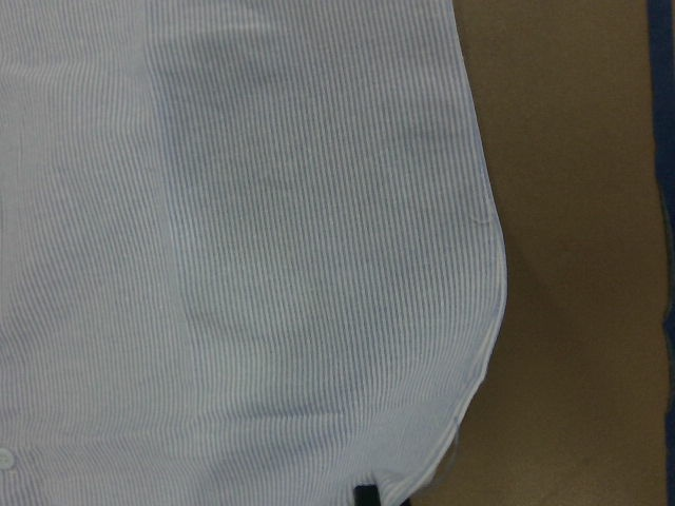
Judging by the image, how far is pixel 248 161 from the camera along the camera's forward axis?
0.764 feet

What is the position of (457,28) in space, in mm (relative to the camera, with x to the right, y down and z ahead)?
(54, -102, 222)

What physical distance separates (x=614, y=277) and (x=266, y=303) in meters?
0.157

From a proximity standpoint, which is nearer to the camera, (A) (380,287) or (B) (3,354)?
(A) (380,287)

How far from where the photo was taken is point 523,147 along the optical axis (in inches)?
8.63

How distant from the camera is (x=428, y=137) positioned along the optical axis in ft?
0.728

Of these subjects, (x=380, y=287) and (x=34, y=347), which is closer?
(x=380, y=287)

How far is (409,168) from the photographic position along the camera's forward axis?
22.3cm

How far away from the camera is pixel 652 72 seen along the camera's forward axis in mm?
210

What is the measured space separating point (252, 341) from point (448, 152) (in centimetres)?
12.7

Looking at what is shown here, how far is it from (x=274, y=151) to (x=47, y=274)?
0.435ft

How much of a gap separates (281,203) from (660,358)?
0.598ft

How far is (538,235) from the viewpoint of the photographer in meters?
0.219

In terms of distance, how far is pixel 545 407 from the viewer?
22.0 cm

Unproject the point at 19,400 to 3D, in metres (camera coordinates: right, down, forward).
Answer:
(-0.165, 0.077, 0.251)

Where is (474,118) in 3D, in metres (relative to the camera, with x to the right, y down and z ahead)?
(0.061, -0.060, 0.219)

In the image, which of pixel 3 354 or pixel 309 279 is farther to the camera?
pixel 3 354

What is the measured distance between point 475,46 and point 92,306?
22.3 centimetres

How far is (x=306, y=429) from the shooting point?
0.228 metres

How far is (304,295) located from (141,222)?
8.8 centimetres

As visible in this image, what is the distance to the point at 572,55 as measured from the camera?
21.5 centimetres
